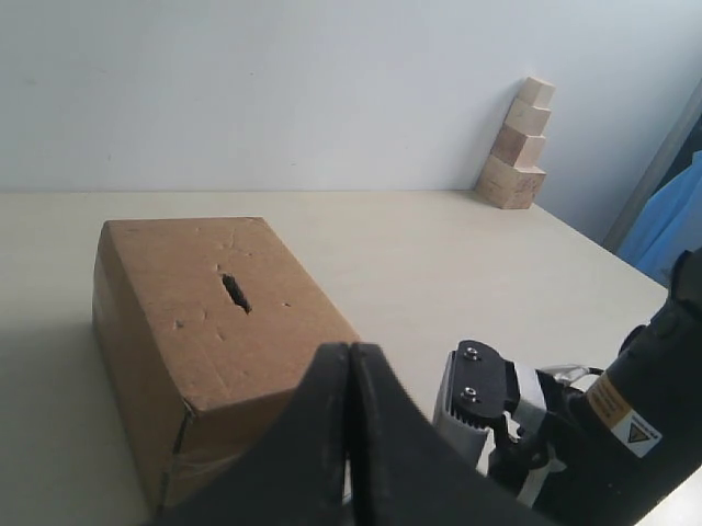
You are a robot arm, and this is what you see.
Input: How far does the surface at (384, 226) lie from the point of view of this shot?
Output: approximately 79.6 centimetres
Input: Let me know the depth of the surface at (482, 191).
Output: approximately 104.8 centimetres
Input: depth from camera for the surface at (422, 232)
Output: approximately 81.8 centimetres
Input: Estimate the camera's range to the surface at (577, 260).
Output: approximately 90.6 centimetres
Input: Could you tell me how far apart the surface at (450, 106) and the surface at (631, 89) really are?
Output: approximately 52.9 centimetres
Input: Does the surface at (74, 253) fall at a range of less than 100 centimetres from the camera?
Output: yep
